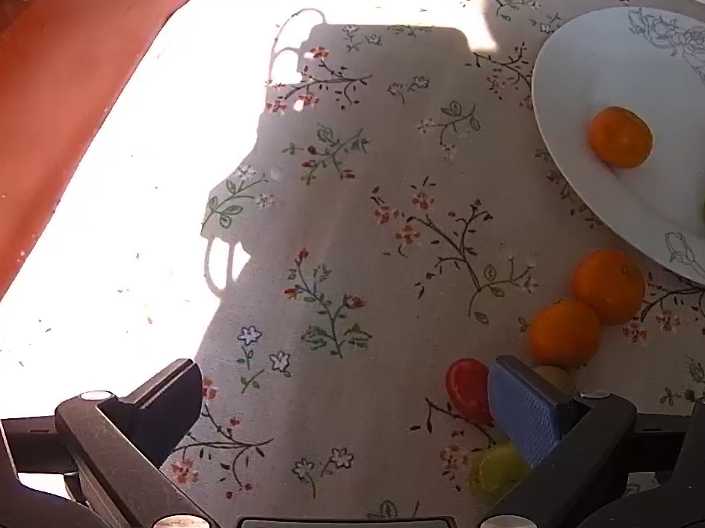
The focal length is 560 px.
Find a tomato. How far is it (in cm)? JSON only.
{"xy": [467, 375], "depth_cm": 20.2}
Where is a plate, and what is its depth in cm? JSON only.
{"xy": [663, 65], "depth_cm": 29.4}
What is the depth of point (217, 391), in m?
0.218
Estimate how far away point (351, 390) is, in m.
0.215
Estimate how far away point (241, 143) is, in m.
0.289
